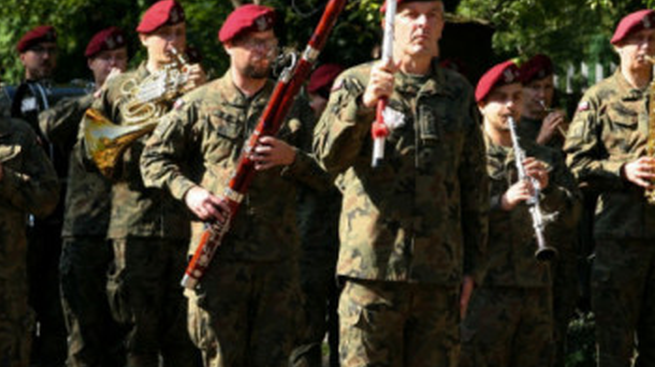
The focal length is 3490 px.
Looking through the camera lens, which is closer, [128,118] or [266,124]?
[266,124]

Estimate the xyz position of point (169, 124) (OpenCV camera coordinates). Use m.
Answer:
(-0.77, -0.29, 17.02)

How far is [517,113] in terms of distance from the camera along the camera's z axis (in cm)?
1817

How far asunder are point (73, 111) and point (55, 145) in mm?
1475

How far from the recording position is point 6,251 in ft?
53.4

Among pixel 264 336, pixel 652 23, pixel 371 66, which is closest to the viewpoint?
pixel 371 66

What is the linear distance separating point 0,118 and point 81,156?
3.28 metres

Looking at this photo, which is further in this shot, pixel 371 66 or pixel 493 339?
pixel 493 339

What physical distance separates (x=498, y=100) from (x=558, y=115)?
323 centimetres

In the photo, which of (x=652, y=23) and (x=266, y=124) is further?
(x=652, y=23)

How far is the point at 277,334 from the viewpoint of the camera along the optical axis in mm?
16641

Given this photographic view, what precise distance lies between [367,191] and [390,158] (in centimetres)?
23

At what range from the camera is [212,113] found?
55.3ft

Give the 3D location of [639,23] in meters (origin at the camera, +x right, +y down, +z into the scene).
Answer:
(1.74, -0.89, 19.53)

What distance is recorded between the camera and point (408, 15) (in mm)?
14596

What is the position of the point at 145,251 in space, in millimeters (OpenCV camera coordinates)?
(-982, 368, 18791)

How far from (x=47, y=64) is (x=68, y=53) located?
4321 centimetres

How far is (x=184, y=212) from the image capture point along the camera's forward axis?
18.9m

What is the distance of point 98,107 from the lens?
19.8m

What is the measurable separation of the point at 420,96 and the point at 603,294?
5.24m

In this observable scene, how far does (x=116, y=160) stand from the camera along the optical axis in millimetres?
19051

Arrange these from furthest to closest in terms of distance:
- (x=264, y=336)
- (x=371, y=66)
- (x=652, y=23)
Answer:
1. (x=652, y=23)
2. (x=264, y=336)
3. (x=371, y=66)

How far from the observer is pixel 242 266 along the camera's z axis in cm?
1642
